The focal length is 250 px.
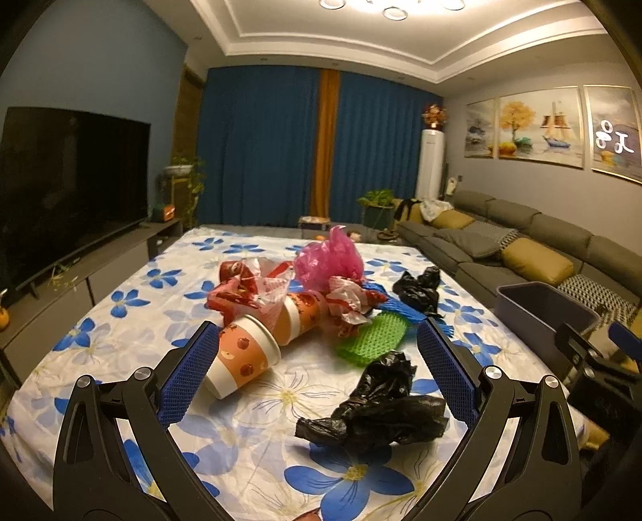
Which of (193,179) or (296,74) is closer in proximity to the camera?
(193,179)

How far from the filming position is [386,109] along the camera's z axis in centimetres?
310.1

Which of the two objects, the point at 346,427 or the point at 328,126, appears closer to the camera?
the point at 346,427

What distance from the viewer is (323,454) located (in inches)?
6.59

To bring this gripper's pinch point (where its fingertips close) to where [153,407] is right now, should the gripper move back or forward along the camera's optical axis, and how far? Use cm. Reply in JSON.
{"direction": "back", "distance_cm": 8.3}

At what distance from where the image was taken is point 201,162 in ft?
7.32

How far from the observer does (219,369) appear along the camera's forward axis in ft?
0.66

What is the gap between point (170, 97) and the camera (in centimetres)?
188.5

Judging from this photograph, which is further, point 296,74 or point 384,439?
point 296,74

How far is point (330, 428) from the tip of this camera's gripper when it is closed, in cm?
11.8

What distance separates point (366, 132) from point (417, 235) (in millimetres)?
1864

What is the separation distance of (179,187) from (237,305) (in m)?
2.36

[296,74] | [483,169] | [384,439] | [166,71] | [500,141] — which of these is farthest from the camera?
[296,74]

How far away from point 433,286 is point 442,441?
295 millimetres

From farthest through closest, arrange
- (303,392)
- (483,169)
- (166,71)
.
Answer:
(483,169) > (166,71) > (303,392)

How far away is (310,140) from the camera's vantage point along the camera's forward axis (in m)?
3.21

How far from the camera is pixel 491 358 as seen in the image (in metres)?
0.29

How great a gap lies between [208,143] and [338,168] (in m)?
1.95

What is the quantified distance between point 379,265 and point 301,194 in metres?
3.00

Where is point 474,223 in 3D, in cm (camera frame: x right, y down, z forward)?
(162.3, -33.6, 215.4)

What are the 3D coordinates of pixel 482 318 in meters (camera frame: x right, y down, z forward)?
(0.331, 0.128, 0.401)

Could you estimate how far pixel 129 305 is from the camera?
13.16 inches

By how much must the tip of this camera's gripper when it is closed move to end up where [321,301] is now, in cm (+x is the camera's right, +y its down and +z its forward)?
(0.4, 3.1, 21.3)

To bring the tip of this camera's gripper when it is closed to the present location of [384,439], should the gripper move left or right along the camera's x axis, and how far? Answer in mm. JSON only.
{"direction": "right", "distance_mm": 59}

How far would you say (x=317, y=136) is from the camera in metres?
3.19

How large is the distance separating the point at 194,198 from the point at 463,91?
3.88 meters

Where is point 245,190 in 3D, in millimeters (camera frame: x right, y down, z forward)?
(-1059, -945, 3352)
